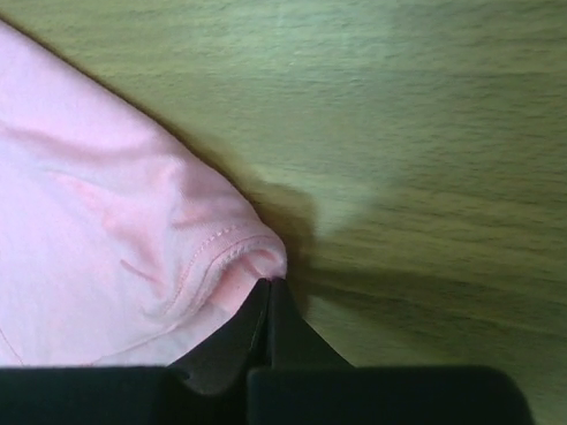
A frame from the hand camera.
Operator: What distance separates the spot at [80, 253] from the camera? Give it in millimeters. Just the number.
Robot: 202
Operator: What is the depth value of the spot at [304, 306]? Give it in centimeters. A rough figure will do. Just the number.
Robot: 16
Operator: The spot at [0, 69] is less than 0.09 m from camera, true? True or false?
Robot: false
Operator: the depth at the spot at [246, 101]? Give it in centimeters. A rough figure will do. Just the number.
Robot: 14
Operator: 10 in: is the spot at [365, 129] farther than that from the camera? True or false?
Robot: false
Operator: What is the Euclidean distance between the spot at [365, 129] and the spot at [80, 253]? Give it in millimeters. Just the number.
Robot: 142
